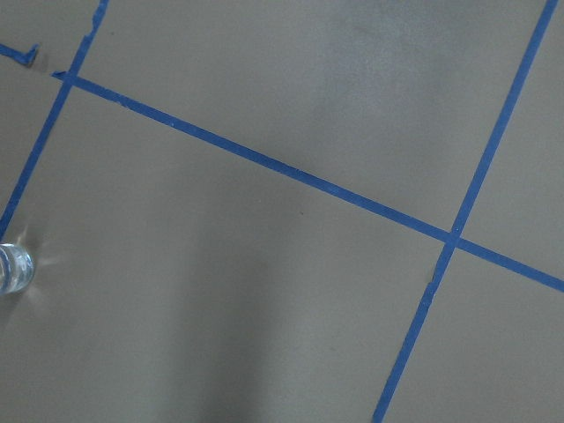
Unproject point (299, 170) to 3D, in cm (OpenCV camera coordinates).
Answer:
(1.5, -3.8, 39.1)

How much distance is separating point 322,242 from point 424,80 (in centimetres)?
18.4

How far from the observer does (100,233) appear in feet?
1.291

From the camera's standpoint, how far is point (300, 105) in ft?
1.290

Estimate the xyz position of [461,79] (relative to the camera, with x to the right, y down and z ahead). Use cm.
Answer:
(17.1, -12.5, 39.0)

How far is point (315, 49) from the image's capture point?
1.296 feet

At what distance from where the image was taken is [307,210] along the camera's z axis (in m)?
0.389

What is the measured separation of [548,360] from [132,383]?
0.392 metres

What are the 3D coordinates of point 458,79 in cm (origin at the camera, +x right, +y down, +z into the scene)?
(16.8, -12.5, 39.0)

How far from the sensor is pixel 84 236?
39.4 cm

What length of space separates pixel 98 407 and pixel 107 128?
0.880ft

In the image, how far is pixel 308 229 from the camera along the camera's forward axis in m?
0.388

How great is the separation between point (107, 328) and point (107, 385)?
54 mm

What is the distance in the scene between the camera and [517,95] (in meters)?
0.388

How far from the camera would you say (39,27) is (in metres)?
0.403

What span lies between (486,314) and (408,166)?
0.156m

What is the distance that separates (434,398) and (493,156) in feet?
0.770

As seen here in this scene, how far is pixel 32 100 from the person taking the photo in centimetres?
40.0
